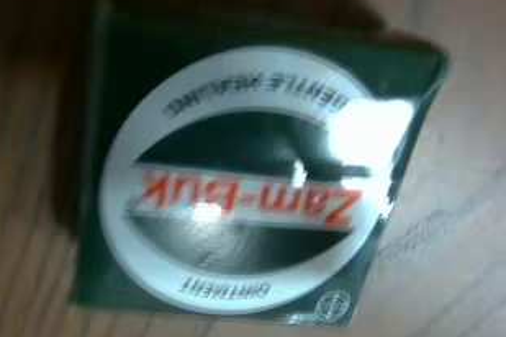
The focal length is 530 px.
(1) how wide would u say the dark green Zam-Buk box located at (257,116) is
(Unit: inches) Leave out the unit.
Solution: 2.3
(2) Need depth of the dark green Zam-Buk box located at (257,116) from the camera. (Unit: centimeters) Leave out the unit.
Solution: 9.3
